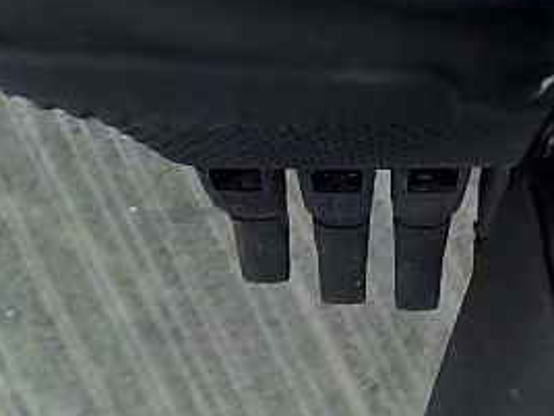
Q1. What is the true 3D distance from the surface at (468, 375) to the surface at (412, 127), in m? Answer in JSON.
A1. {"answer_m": 0.028}

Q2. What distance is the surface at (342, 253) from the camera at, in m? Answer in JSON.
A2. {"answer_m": 0.175}

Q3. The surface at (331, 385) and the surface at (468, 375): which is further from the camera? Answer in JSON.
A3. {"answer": "surface at (331, 385)"}

